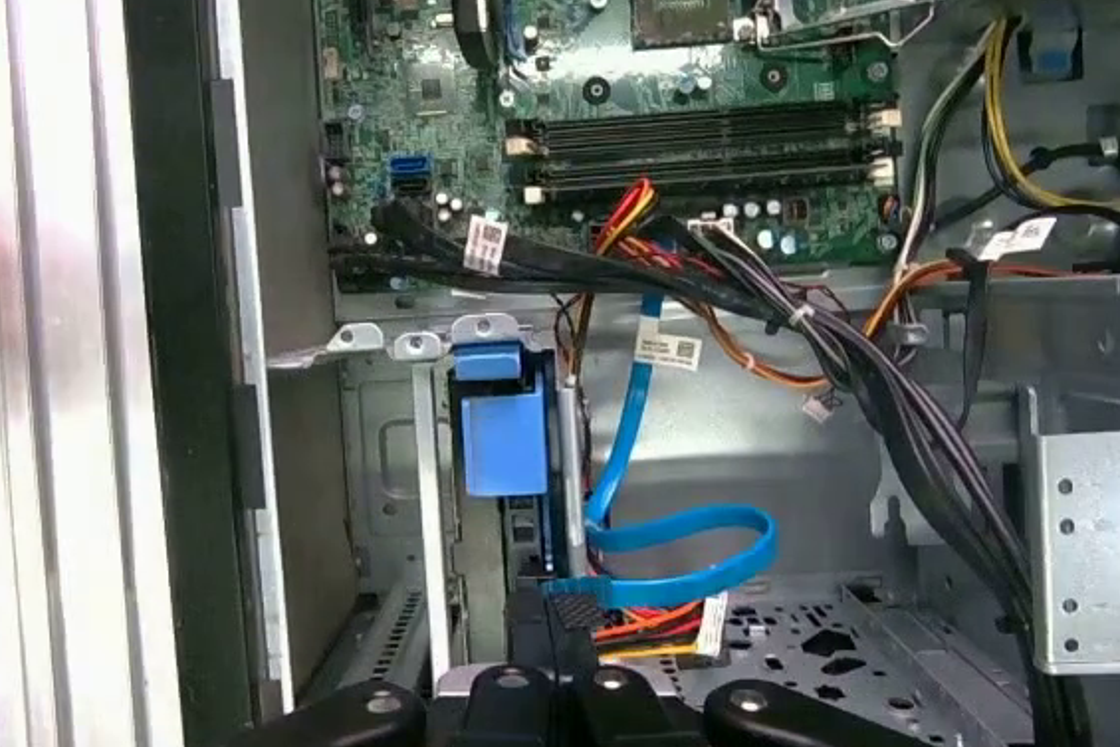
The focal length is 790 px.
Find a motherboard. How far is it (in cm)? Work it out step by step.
Location: (534, 4)
Edges: (320, 53), (889, 53)
Apparent size = 889 - 320 = 569 px
Physical size ≈ 24.1 cm
Distance from the camera = focal length · physical size / apparent size = 790 · 24.1 / 569 = 33.5 cm
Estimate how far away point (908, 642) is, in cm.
30.1
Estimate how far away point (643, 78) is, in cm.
33.6
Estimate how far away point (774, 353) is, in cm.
34.7
